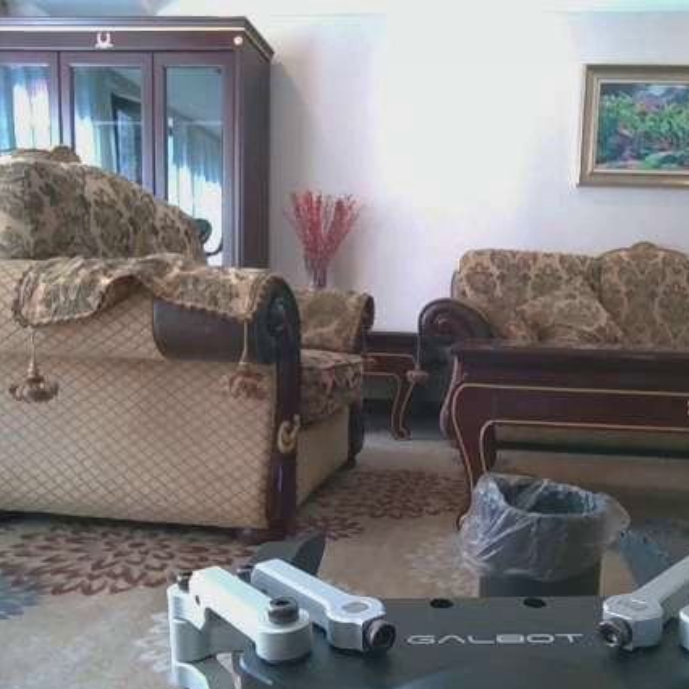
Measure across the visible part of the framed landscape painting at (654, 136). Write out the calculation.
True span ≈ 62.8 cm
Opposite edges: (654, 184), (656, 66)
Apparent span = sqrt((656 - 654)^2 + (184 - 66)^2) = 118 px
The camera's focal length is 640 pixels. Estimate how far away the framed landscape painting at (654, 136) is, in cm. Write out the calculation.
Depth = focal length * true span / apparent span = 640 * 62.8 / 118 = 340.6 cm
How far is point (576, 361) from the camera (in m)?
1.580
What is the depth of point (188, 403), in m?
1.538
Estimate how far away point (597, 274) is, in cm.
335.1
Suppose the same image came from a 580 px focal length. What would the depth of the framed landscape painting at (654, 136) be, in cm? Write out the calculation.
Depth = focal length * true span / apparent span = 580 * 62.8 / 118 = 308.7 cm
